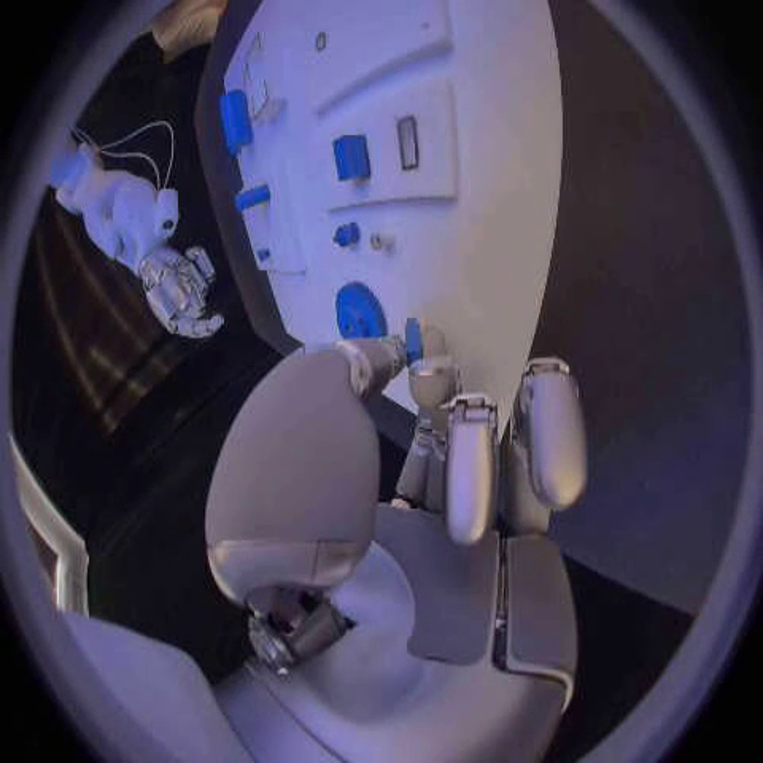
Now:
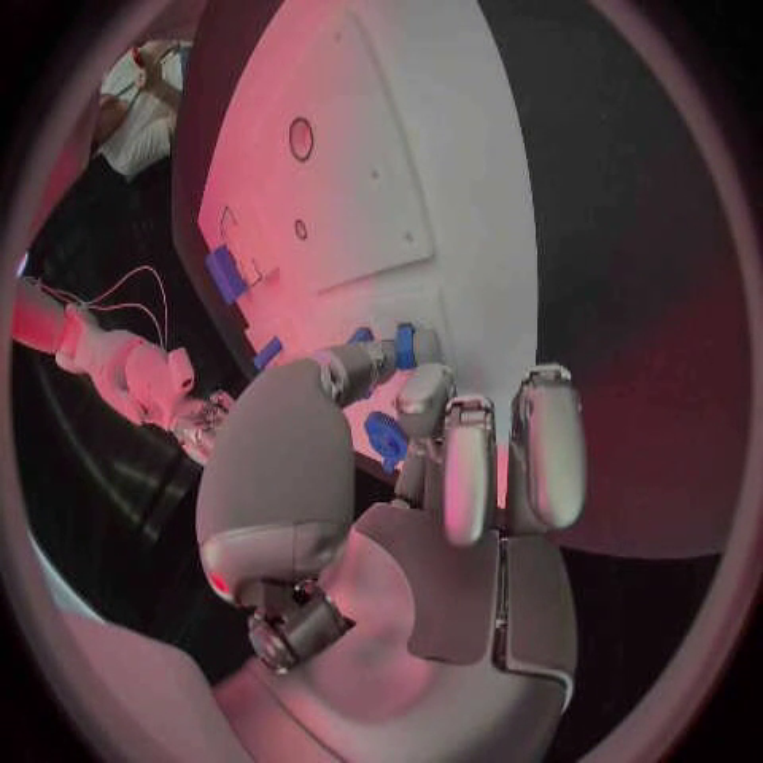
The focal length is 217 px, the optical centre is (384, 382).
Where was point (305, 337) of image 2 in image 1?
[296, 181]
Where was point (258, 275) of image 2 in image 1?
[264, 100]
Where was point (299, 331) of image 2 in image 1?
[291, 175]
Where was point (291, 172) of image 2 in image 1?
out of view
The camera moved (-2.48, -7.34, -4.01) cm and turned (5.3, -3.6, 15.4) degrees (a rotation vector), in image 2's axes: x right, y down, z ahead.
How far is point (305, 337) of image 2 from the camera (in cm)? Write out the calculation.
In image 1: (296, 181)
Lens distortion: too large to triangulate
Depth by eye ≈ 22.2 cm
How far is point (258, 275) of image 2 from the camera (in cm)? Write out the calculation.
In image 1: (264, 100)
Lens distortion: too large to triangulate
Depth by eye ≈ 17.3 cm
